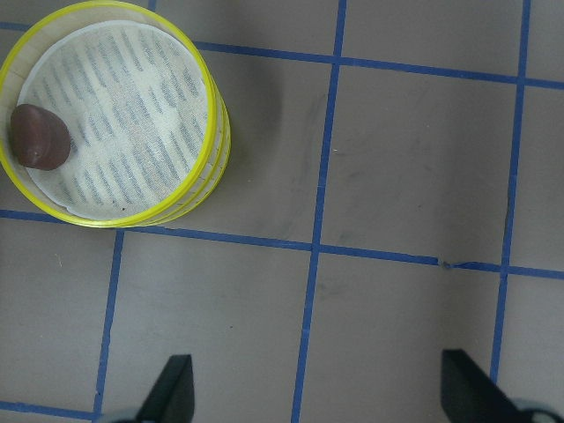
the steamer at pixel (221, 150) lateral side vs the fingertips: Left.
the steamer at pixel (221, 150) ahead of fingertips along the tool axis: 30.8 centimetres.
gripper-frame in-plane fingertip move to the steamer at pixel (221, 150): 8.3 centimetres left, 9.9 centimetres up.
